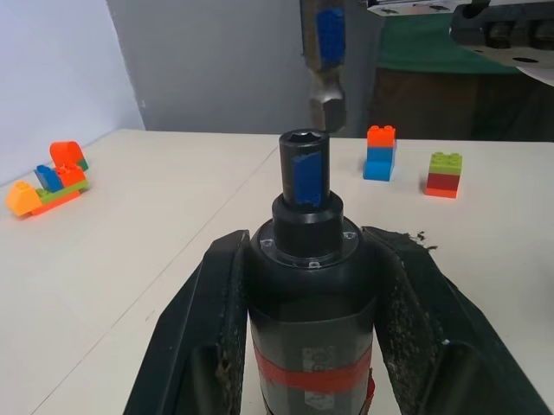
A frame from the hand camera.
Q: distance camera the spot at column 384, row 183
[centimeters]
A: 41.7 cm
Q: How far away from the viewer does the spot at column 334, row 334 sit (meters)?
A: 0.077 m
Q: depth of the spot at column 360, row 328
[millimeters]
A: 79 mm
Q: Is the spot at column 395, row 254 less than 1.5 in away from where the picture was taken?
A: nope
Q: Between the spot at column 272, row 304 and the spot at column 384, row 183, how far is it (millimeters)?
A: 368 mm
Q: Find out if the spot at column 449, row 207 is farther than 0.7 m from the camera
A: nope
